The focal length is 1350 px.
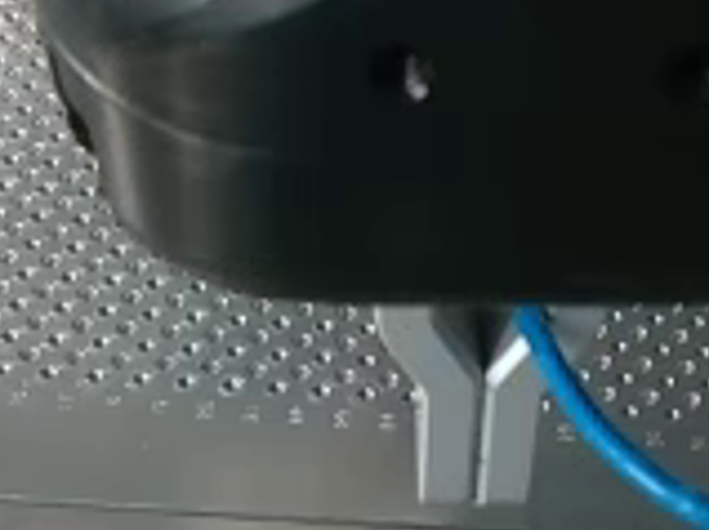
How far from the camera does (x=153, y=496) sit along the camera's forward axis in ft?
1.801

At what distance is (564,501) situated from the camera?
0.566m

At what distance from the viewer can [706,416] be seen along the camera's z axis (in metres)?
0.608

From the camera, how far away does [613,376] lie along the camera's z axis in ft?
2.034

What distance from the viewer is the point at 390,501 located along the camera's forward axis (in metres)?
0.558

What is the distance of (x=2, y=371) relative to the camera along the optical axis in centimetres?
59.2

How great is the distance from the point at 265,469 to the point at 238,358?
64 mm

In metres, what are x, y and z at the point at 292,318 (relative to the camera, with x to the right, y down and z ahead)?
(-0.029, 0.025, 0.629)

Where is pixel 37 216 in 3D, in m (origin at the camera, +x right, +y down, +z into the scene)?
(-0.153, -0.023, 0.664)

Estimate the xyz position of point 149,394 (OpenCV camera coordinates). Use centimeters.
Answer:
(-8.9, 5.6, 58.9)

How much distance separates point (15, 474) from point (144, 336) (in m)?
0.093

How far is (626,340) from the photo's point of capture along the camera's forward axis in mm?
639

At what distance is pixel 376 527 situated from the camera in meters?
0.548

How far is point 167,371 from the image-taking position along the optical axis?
0.599 meters
